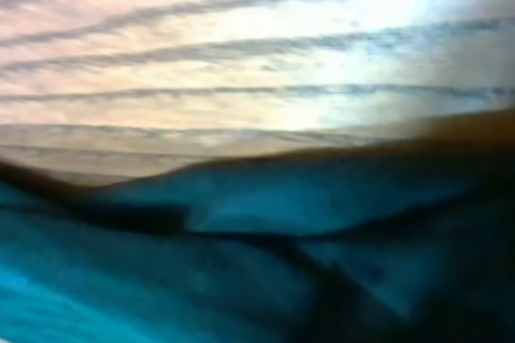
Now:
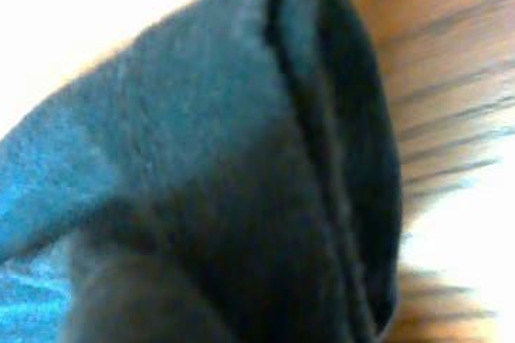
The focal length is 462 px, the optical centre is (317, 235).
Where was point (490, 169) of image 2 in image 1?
out of view
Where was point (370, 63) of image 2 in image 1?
moved
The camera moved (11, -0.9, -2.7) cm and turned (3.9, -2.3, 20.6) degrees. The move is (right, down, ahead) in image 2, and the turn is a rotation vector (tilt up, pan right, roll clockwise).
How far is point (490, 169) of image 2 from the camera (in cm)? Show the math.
In image 1: out of view, so can't triangulate
Estimated depth ≈ 8.0 cm
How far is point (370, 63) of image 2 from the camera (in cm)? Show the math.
In image 1: it moved, so can't triangulate
Estimated depth ≈ 7.0 cm
